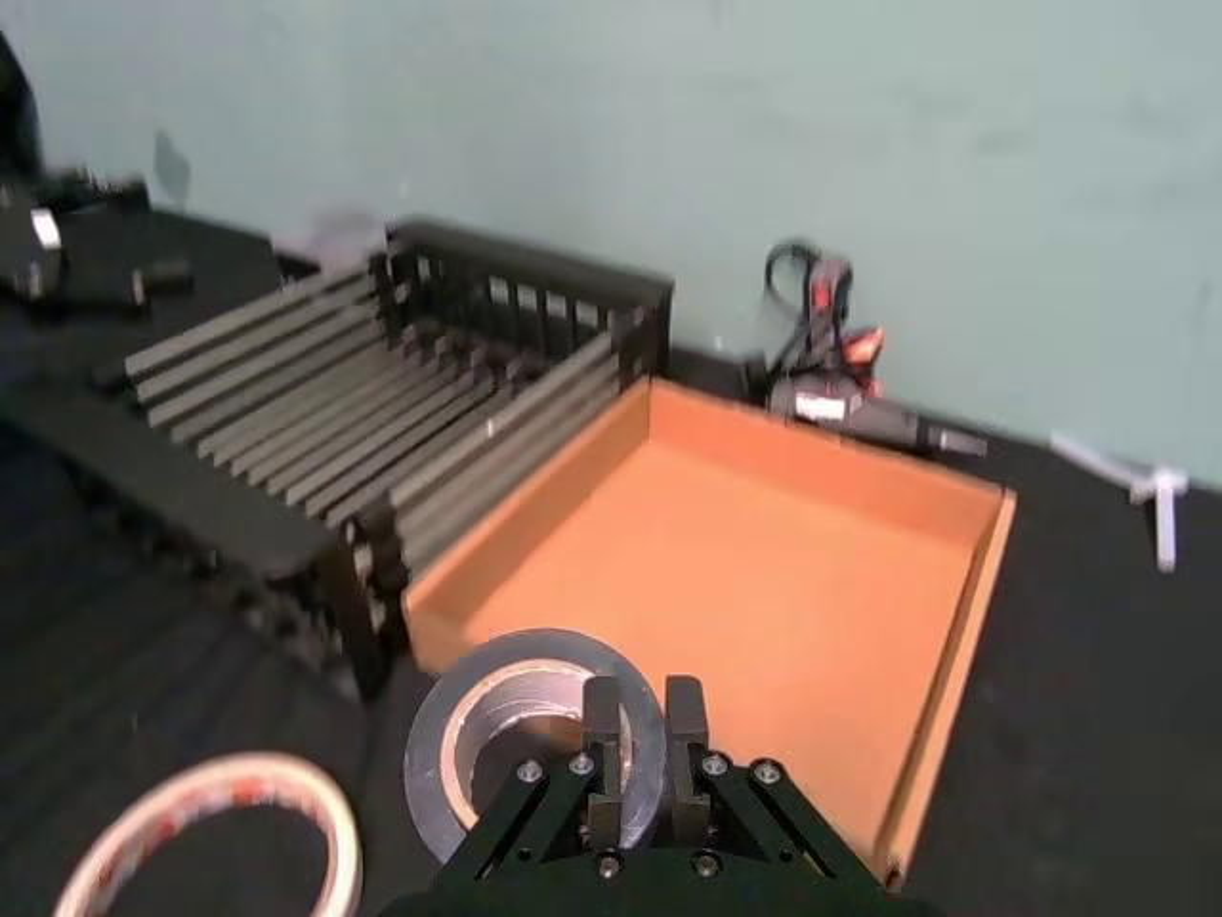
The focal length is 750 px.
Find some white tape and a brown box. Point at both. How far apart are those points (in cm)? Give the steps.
White tape: at (260, 778), depth ≈ 27.4 cm
Brown box: at (808, 572), depth ≈ 36.5 cm
Offset in the image plane ≈ 23.3 cm
Depth offset = 36.5 - 27.4 = 9.1 cm
Total distance = sqrt(offset in the image plane^2 + depth offset^2) = sqrt(23.3^2 + 9.1^2) = 25.0 cm
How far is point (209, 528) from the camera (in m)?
0.27
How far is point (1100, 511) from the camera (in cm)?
39.9
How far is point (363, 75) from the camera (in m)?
0.58
